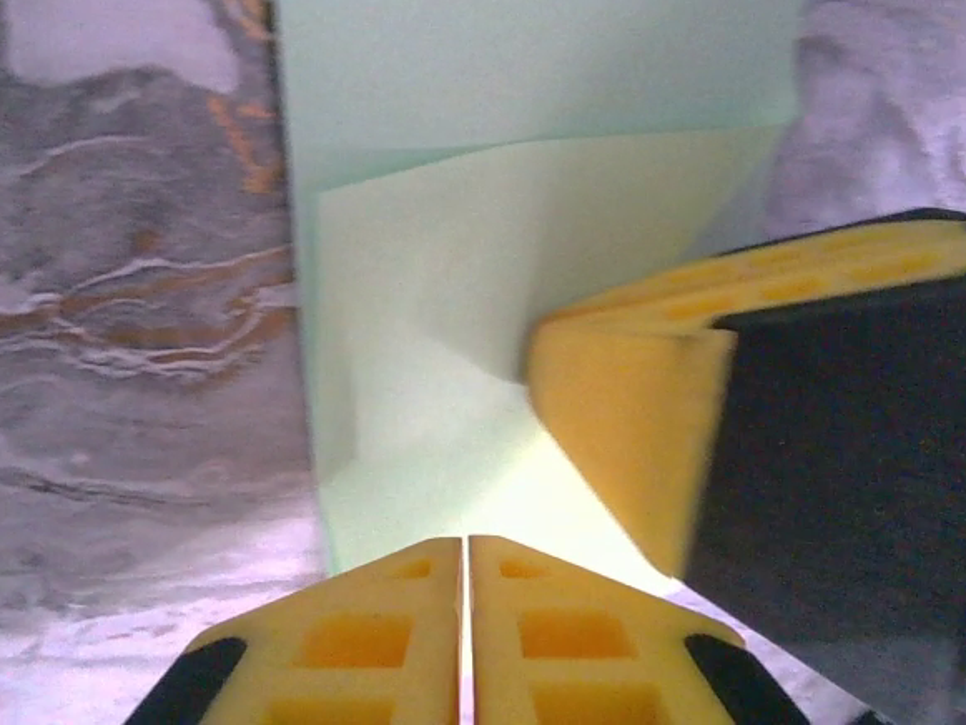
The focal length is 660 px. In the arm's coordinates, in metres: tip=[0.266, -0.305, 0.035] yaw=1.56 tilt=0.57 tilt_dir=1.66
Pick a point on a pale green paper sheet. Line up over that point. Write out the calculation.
Pale green paper sheet: at (481, 75)
Where the gripper would land: (397, 497)
Error right in the image ~ 0.014 m
Error up in the image ~ 0.065 m
Image right, in the arm's axes = (cos(yaw), sin(yaw)) = (cos(1.56), sin(1.56)) = (0.011, 1.000)
Image up, in the arm's axes = (-sin(yaw), cos(yaw)) = (-1.000, 0.011)
Move = error right * image right + error up * image up = 0.014 * (0.011, 1.000) + 0.065 * (-1.000, 0.011) = (-0.065, 0.015) m
Target = tip + move = (0.266, -0.305) + (-0.065, 0.015) = (0.201, -0.290) m
Length of the move = sqrt((-0.065)**2 + 0.015**2) = 0.067 m
Lined up before moving (within 0.02 m)? 0.067 >= 0.02, so no
